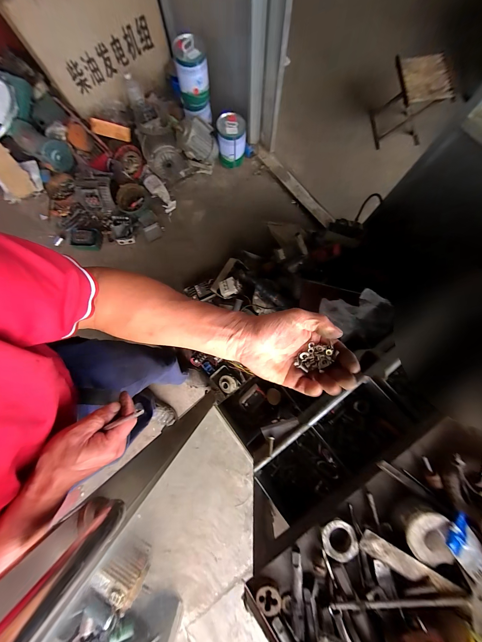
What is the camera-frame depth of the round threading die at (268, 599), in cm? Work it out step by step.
Opposite edges: (268, 584), (268, 618)
Real span across the view ≈ 3.9 cm
Apparent span = 618 − 584 = 34 px
Focal length ≈ 220 px
Depth = focal length × real span ÷ apparent span = 220 × 3.9 ÷ 34 = 25.2 cm
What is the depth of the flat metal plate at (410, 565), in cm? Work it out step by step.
Opposite edges: (363, 533), (459, 594)
Real span across the view ≈ 12.6 cm
Apparent span = √((459 − 363)² + (594 − 533)²) = 114 px
Depth = focal length × real span ÷ apparent span = 220 × 12.6 ÷ 114 = 24.3 cm
